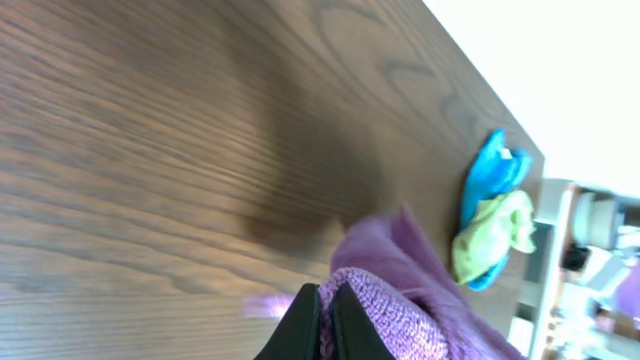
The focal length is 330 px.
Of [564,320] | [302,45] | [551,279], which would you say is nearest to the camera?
[302,45]

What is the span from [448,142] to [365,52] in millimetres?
208

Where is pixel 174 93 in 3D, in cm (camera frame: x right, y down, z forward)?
(-9.4, -5.6, 21.3)

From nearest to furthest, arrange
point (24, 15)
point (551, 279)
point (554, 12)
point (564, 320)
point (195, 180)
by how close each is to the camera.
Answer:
point (24, 15), point (195, 180), point (554, 12), point (551, 279), point (564, 320)

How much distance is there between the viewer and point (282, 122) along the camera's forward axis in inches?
10.75

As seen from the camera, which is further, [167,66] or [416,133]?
[416,133]

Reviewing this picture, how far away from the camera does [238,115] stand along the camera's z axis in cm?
24.6

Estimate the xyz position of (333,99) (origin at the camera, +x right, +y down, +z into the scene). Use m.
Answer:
(0.013, -0.074, 0.309)

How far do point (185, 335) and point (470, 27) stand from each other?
48.3cm

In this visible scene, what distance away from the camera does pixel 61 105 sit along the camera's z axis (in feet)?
0.58

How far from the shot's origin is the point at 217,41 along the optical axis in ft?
0.75

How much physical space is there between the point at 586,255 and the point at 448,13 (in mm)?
1070

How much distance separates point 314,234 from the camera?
0.31 m

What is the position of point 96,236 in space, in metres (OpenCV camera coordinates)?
(-0.131, 0.033, 0.193)

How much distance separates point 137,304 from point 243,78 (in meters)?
0.17

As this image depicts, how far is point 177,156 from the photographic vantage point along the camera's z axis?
22.0cm

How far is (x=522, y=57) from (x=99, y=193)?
1.823 ft

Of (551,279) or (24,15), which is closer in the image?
(24,15)

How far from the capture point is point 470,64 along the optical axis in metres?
0.49

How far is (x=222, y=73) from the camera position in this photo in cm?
23.4

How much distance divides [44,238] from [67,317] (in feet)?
0.16

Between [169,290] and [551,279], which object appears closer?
[169,290]

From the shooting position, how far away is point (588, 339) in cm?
126.2
